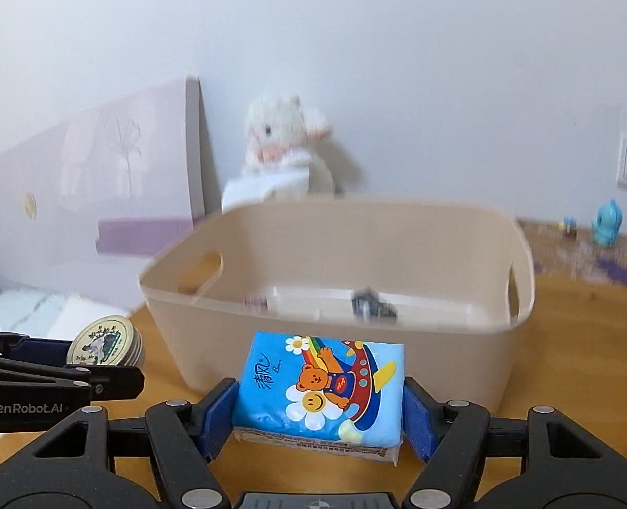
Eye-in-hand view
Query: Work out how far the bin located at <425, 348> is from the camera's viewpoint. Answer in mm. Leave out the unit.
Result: 203
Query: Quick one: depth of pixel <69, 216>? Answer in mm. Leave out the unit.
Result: 969
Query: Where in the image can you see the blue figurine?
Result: <607, 223>
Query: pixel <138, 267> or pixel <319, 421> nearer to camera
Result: pixel <319, 421>
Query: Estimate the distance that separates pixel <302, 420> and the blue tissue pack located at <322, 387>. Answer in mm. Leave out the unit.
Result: 14
